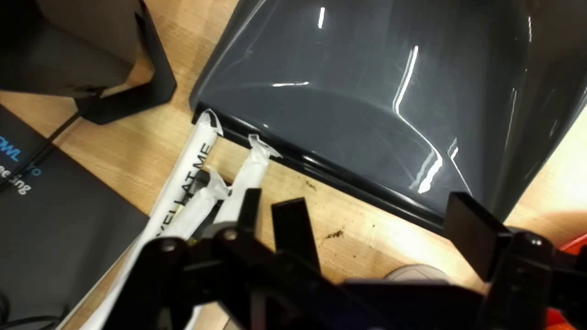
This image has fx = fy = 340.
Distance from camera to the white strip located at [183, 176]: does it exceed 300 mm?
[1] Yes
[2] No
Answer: [2]
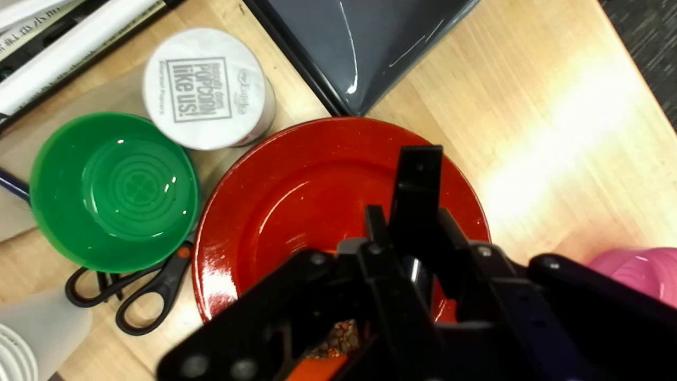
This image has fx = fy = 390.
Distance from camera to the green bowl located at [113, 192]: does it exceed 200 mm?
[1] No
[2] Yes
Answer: [2]
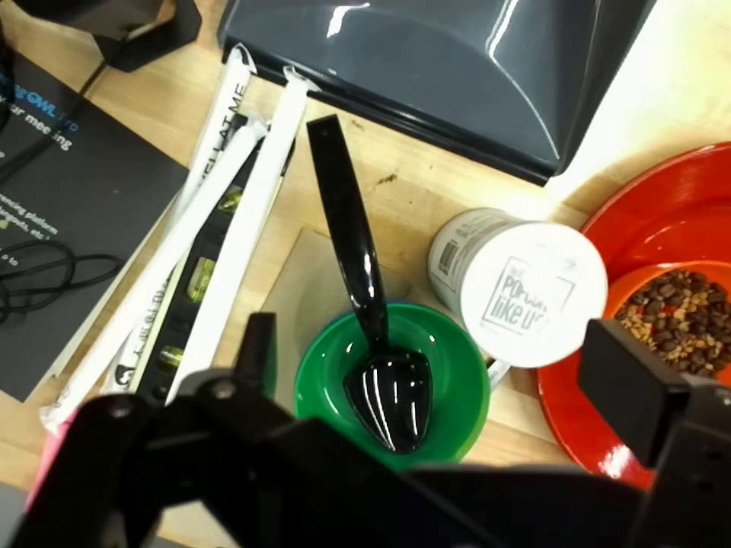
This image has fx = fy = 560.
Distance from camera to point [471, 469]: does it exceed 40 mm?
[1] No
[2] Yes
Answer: [2]
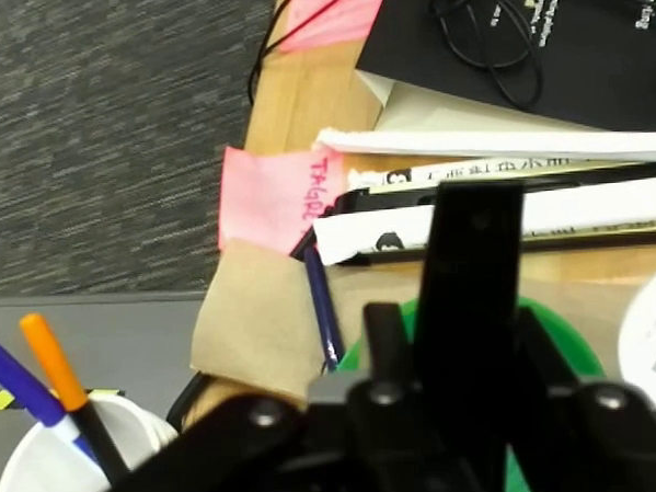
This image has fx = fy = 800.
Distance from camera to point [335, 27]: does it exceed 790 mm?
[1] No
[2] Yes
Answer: [1]
